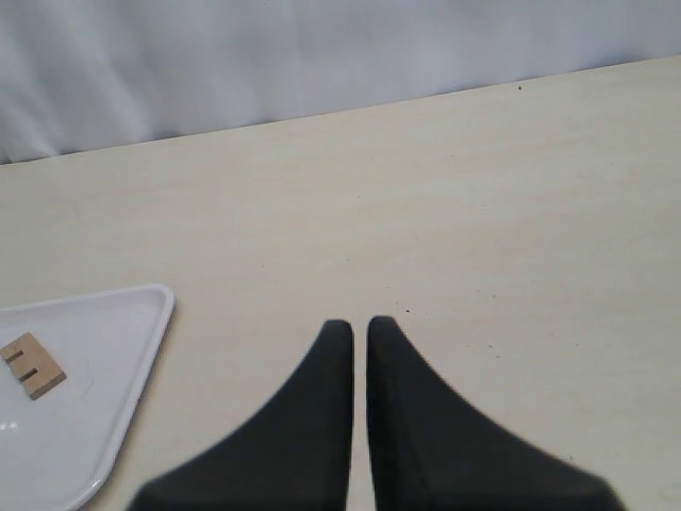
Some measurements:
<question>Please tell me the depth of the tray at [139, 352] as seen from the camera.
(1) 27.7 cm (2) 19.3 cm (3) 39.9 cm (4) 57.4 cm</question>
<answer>3</answer>
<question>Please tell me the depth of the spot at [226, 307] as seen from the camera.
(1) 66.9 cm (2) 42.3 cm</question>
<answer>2</answer>
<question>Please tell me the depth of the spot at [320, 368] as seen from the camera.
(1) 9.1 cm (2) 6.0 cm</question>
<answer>1</answer>
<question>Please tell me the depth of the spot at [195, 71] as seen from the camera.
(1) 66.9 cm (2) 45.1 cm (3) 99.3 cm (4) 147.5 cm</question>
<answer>1</answer>
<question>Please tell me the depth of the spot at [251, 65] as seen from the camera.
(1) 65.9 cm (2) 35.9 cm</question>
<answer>1</answer>
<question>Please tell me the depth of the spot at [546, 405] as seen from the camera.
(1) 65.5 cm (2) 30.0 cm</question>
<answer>2</answer>
